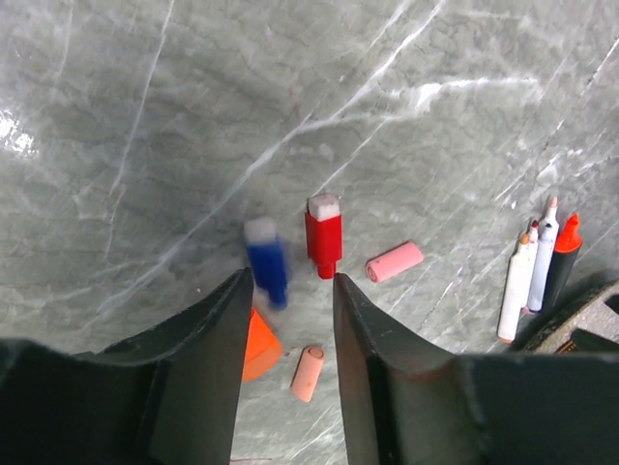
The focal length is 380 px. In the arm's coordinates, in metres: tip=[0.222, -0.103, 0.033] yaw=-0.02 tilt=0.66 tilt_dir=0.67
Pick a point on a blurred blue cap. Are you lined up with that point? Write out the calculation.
Blurred blue cap: pixel (266, 263)
Going straight down, the gripper lands at: (268, 254)
Gap right in the image ≈ -0.002 m
Gap up in the image ≈ -0.005 m
Image right, in the arm's axes = (cos(yaw), sin(yaw)) = (cos(-0.02), sin(-0.02)) = (1.000, -0.020)
Image up, in the arm's axes = (-sin(yaw), cos(yaw)) = (0.020, 1.000)
Move = gap right * image right + gap up * image up = -0.002 * (1.000, -0.020) + (-0.005) * (0.020, 1.000) = (-0.002, -0.005) m
Goal = tip + move = (0.222, -0.103) + (-0.002, -0.005) = (0.220, -0.108) m
Distance to move = sqrt((-0.002)^2 + (-0.005)^2) = 0.005 m
Lined up (within 0.02 m)? 0.005 < 0.02, so yes
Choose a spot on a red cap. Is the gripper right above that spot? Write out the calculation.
Red cap: pixel (323, 235)
Going straight down, the gripper lands at: (268, 254)
Gap right in the image ≈ 0.022 m
Gap up in the image ≈ 0.007 m
Image right, in the arm's axes = (cos(yaw), sin(yaw)) = (cos(-0.02), sin(-0.02)) = (1.000, -0.020)
Image up, in the arm's axes = (-sin(yaw), cos(yaw)) = (0.020, 1.000)
Move = gap right * image right + gap up * image up = 0.022 * (1.000, -0.020) + 0.007 * (0.020, 1.000) = (0.022, 0.007) m
Goal = tip + move = (0.222, -0.103) + (0.022, 0.007) = (0.244, -0.096) m
Distance to move = sqrt(0.022^2 + 0.007^2) = 0.023 m
Lined up (within 0.02 m)? 0.023 >= 0.02, so no
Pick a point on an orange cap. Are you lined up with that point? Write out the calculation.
Orange cap: pixel (259, 347)
Going straight down, the gripper lands at: (268, 254)
Gap right in the image ≈ -0.010 m
Gap up in the image ≈ -0.043 m
Image right, in the arm's axes = (cos(yaw), sin(yaw)) = (cos(-0.02), sin(-0.02)) = (1.000, -0.020)
Image up, in the arm's axes = (-sin(yaw), cos(yaw)) = (0.020, 1.000)
Move = gap right * image right + gap up * image up = -0.010 * (1.000, -0.020) + (-0.043) * (0.020, 1.000) = (-0.011, -0.043) m
Goal = tip + move = (0.222, -0.103) + (-0.011, -0.043) = (0.211, -0.146) m
Distance to move = sqrt((-0.011)^2 + (-0.043)^2) = 0.044 m
Lined up (within 0.02 m)? 0.044 >= 0.02, so no
